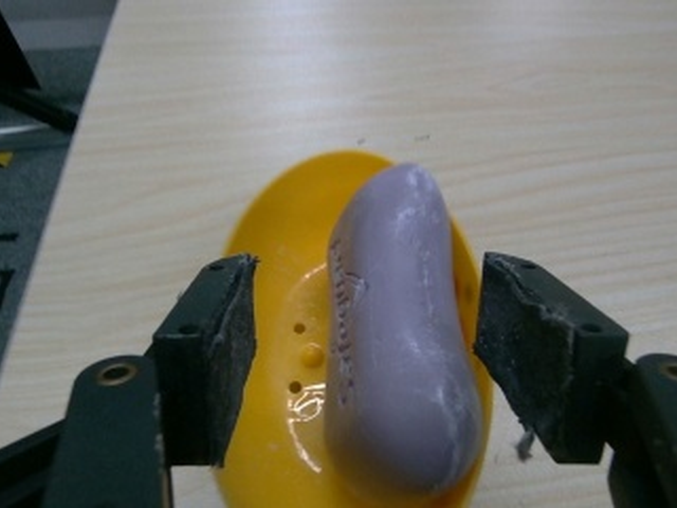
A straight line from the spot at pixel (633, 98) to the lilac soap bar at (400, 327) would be 26 centimeters long.
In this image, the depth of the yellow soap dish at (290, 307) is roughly 17 centimeters.
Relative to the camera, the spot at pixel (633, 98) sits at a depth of 28 centimeters.
